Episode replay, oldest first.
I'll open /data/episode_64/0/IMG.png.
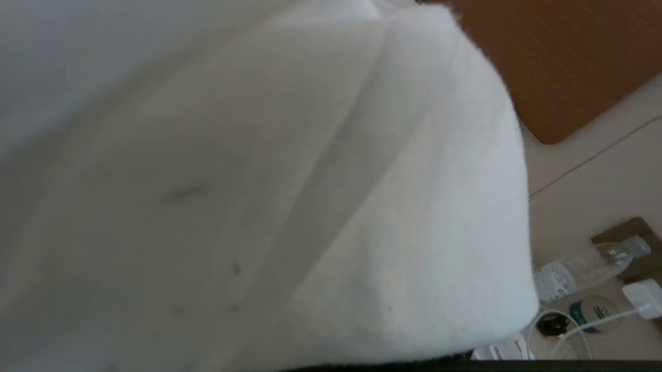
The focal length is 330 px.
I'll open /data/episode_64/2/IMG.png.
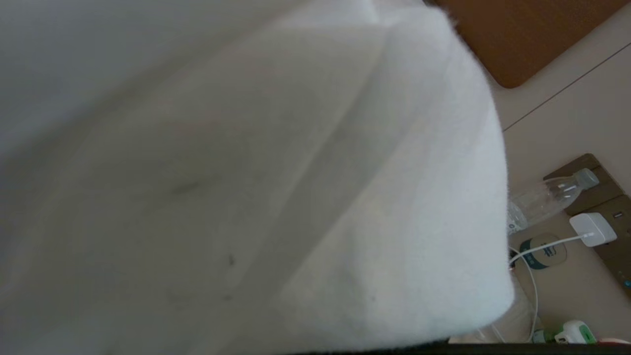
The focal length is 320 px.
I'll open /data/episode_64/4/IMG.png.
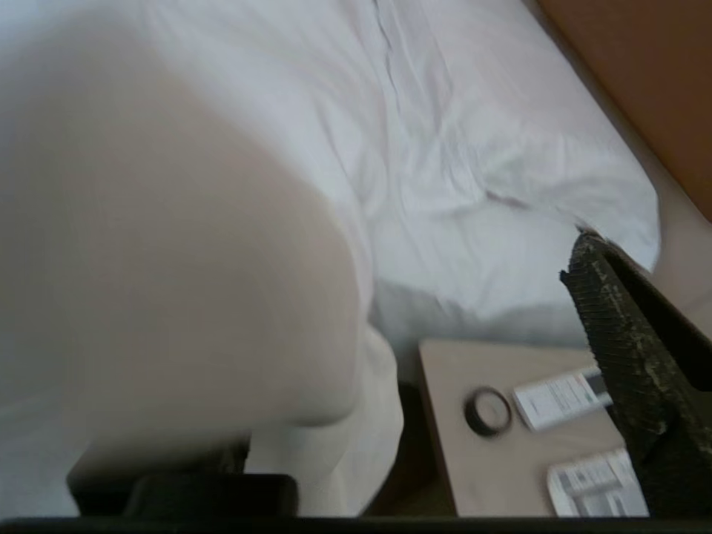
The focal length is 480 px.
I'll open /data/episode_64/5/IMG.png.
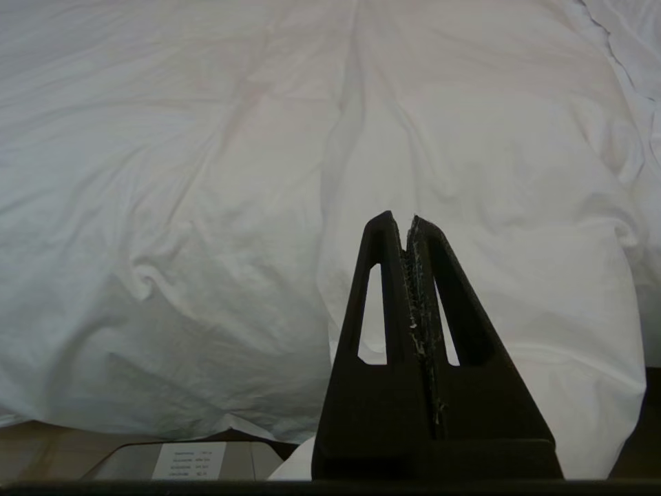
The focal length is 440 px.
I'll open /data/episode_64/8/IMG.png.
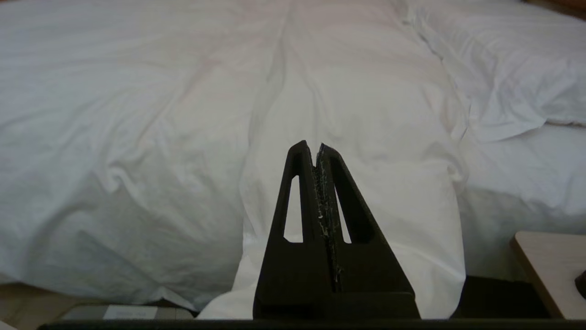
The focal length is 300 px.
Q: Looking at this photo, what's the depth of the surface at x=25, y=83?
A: In camera coordinates, the surface at x=25, y=83 has a depth of 56.4 cm.
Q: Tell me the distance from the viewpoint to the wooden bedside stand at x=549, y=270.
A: In camera coordinates, the wooden bedside stand at x=549, y=270 has a depth of 41.1 cm.
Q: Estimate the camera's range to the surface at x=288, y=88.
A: From the lens, the surface at x=288, y=88 is about 49.5 cm away.
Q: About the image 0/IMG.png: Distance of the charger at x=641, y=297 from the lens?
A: The camera is separated from the charger at x=641, y=297 by 62.8 cm.
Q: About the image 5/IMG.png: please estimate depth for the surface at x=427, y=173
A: The surface at x=427, y=173 lies at roughly 46.3 cm from the camera.
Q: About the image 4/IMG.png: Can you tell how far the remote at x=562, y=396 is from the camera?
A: The camera's distance to the remote at x=562, y=396 comes out to 58.8 cm.
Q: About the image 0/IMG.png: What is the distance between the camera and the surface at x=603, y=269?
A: The distance from the camera to the surface at x=603, y=269 is 68.8 cm.
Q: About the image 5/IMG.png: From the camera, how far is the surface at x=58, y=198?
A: Seen from the camera, the surface at x=58, y=198 lies at a depth of 60.4 cm.
